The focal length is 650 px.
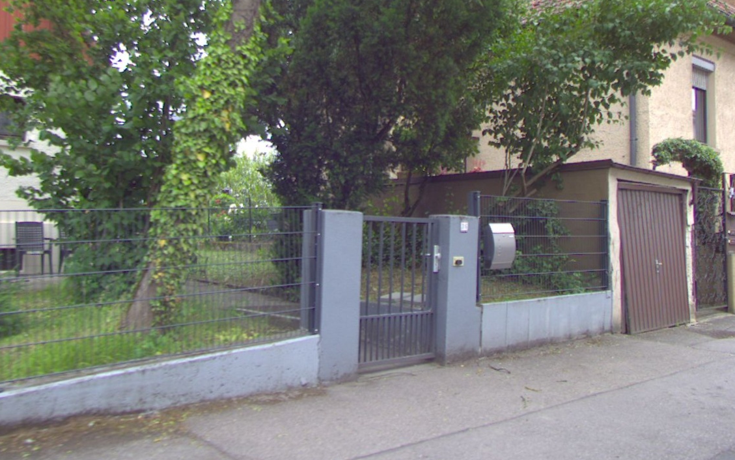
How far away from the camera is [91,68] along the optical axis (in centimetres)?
734

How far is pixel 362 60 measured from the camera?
26.1 feet

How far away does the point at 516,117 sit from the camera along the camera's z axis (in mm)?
9246

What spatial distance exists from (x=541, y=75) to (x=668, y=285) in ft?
10.9

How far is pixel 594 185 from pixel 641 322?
69.8 inches

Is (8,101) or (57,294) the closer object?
(57,294)

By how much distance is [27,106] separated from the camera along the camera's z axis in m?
7.65

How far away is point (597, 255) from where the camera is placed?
338 inches

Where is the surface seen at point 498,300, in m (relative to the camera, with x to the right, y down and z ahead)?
(1.32, 0.68, 6.84)

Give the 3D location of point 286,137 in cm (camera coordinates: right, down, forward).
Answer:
(-113, -123, 888)

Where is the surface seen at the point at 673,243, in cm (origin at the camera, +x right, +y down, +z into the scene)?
(433, 17, 980)

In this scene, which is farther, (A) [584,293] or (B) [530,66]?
(B) [530,66]

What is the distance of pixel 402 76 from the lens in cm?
755

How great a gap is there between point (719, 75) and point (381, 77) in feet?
28.6

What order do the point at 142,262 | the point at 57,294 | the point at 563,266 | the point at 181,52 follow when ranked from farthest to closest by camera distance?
the point at 563,266 > the point at 57,294 > the point at 181,52 > the point at 142,262

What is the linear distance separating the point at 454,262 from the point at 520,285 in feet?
7.62

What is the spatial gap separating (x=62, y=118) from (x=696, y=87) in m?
12.7

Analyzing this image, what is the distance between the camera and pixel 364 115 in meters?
8.50

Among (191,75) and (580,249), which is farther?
(580,249)

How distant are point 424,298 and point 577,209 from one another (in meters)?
2.87

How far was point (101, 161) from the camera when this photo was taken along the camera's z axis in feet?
23.6

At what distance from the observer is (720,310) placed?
420 inches

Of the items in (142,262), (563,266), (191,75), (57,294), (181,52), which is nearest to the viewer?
(142,262)
